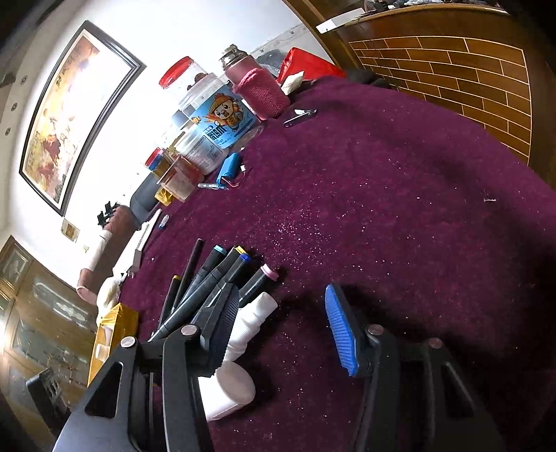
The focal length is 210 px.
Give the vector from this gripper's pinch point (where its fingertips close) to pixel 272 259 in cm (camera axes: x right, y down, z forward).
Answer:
(-0.6, -1.7, 4.4)

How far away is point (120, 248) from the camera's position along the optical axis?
1387 mm

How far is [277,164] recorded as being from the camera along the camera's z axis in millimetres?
264

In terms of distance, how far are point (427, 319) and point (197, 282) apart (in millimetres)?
197

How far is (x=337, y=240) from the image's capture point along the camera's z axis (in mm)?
145

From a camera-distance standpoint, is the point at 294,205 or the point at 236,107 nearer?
the point at 294,205

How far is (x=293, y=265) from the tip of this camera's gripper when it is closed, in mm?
33

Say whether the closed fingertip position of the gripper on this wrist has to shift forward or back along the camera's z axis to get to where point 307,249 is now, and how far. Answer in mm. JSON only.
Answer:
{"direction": "forward", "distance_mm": 28}

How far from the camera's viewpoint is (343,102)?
233 millimetres

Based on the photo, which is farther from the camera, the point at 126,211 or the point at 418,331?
the point at 126,211

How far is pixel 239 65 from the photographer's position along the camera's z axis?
299 millimetres

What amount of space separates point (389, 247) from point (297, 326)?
7.5 cm

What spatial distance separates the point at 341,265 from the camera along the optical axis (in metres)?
0.132

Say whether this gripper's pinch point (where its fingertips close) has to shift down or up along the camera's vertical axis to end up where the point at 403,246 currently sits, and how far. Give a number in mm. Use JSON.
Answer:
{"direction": "up", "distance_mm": 30}

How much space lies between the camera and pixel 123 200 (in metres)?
1.650

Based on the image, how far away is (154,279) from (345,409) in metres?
0.364

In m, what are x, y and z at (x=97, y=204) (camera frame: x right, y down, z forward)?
(-1.869, -0.313, 1.587)

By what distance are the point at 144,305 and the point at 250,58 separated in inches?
19.35

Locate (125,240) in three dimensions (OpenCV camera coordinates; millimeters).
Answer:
(-1301, 39, 1469)

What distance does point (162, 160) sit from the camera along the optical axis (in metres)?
0.383

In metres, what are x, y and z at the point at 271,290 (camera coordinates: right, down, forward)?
(-0.005, 0.041, 0.156)

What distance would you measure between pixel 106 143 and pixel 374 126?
206.9 cm

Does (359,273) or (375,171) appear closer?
(359,273)

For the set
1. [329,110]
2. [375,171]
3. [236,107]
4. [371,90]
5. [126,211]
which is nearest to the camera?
[375,171]

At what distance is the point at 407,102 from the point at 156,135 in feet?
5.963

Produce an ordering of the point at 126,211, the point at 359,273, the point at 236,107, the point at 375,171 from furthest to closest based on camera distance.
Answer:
the point at 126,211 > the point at 236,107 > the point at 375,171 > the point at 359,273

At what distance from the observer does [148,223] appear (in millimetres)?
628
